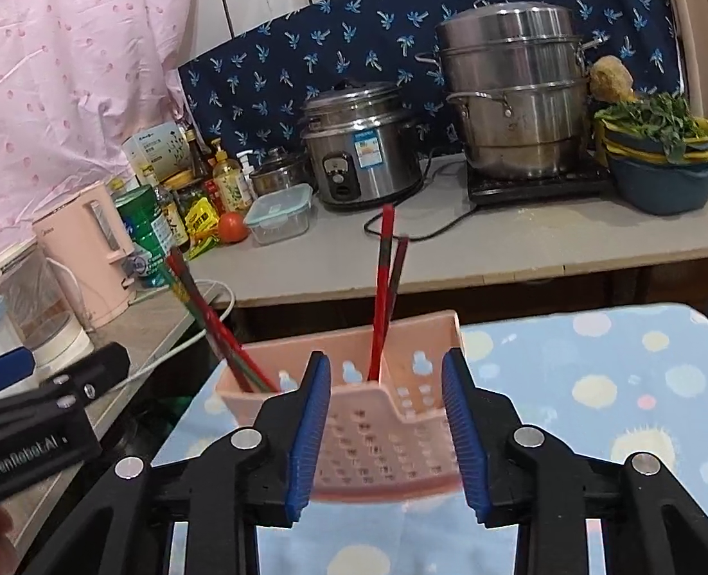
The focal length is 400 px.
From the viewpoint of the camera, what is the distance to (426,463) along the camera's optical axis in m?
0.289

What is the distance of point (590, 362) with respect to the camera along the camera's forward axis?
367mm

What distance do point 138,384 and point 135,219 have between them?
0.409 metres

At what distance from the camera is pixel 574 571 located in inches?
1.67

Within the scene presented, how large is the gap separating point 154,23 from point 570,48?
110.2 centimetres

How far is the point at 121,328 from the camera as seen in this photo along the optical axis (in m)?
0.624

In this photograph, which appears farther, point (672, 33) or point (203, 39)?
point (203, 39)

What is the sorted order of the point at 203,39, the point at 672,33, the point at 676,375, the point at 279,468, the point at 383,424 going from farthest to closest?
the point at 203,39
the point at 672,33
the point at 676,375
the point at 383,424
the point at 279,468

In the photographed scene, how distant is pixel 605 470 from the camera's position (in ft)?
0.220

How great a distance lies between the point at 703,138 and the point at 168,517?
718 mm

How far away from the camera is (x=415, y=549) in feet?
0.871

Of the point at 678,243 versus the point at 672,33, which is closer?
the point at 678,243

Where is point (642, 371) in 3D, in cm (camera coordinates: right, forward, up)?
(29.6, 32.7, -9.3)

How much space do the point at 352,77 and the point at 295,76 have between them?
167 mm

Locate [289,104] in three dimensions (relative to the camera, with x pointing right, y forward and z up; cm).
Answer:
(-19.6, 106.4, 52.7)

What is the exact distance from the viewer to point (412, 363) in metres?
0.311

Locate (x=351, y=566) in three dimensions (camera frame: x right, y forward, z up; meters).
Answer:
(-0.007, 0.267, -0.228)

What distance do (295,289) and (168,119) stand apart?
34.19 inches

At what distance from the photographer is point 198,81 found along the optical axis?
1071 mm

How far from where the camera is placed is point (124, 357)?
0.161 metres

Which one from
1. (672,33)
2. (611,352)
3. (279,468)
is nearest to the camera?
(279,468)

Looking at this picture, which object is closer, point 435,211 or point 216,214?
point 435,211
